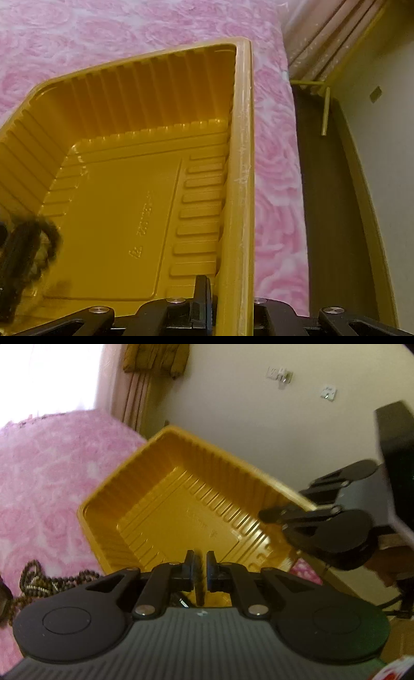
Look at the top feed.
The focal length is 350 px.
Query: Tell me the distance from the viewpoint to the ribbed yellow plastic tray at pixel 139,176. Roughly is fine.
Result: The camera is 269 millimeters from the ribbed yellow plastic tray at pixel 139,176.
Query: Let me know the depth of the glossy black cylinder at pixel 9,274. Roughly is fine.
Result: 200 millimeters.
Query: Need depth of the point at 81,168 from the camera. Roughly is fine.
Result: It's about 296 millimeters away.
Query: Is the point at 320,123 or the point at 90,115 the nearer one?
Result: The point at 90,115 sits closer.
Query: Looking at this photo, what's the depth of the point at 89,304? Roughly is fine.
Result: It's 192 millimeters away.
